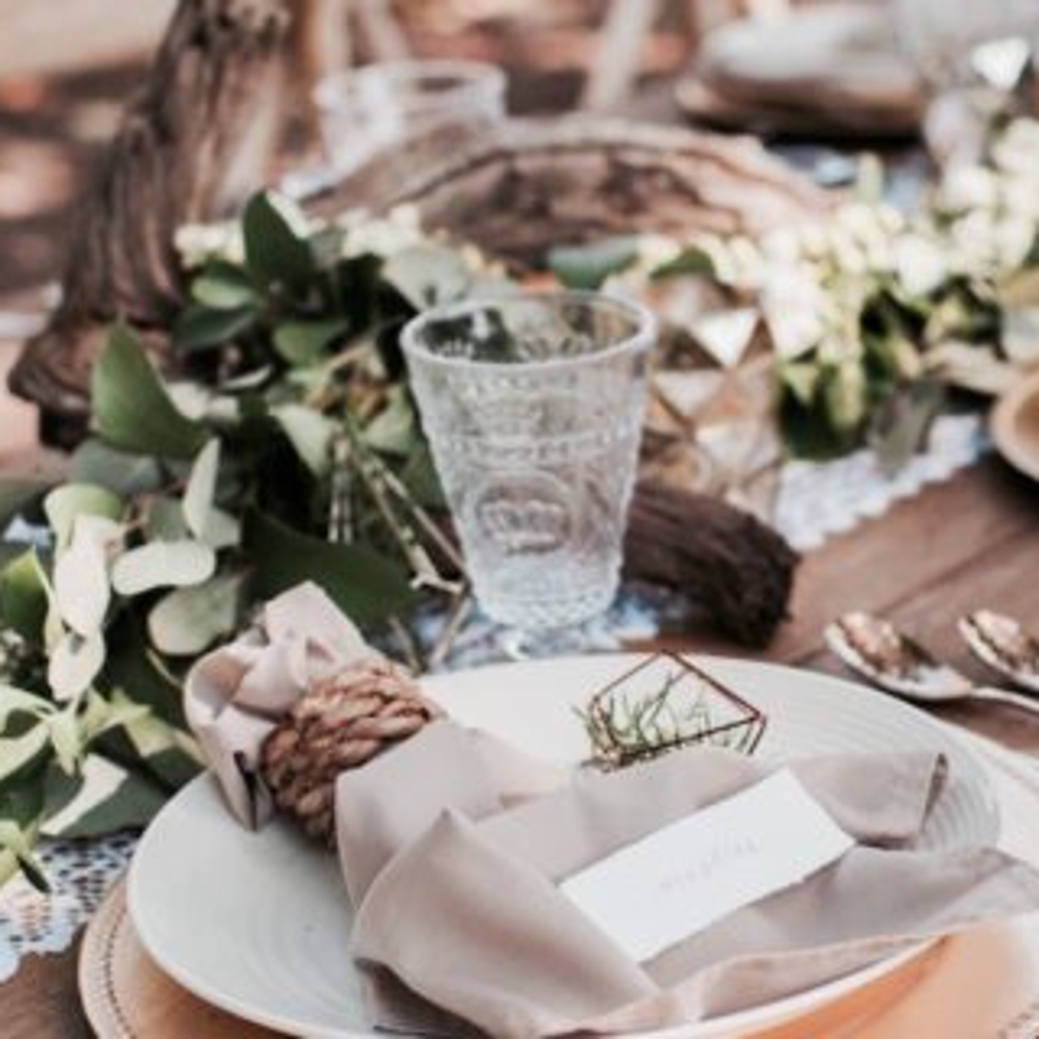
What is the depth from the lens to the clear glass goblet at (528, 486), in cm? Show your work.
Opposite edges: (528, 291), (528, 639)
True size across the line of sight ~ 12.4 cm
Apparent size = 639 - 291 = 348 px
Focal length ~ 2890 px
Depth = focal length * true size / apparent size = 2890 * 12.4 / 348 = 103.0 cm
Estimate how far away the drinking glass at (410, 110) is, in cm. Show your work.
Opposite edges: (318, 127), (504, 72)
True size across the line of sight ~ 10.9 cm
Apparent size = sqrt((504 - 318)**2 + (127 - 72)**2) = 194 px
Depth = focal length * true size / apparent size = 2890 * 10.9 / 194 = 162.4 cm
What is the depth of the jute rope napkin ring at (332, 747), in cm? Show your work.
Opposite edges: (402, 669), (274, 815)
True size across the line of sight ~ 6.0 cm
Apparent size = sqrt((402 - 274)**2 + (815 - 669)**2) = 194 px
Depth = focal length * true size / apparent size = 2890 * 6.0 / 194 = 89.4 cm
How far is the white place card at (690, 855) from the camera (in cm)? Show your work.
Opposite edges: (594, 926), (823, 806)
True size across the line of sight ~ 7.4 cm
Apparent size = sqrt((823 - 594)**2 + (926 - 806)**2) = 259 px
Depth = focal length * true size / apparent size = 2890 * 7.4 / 259 = 82.6 cm
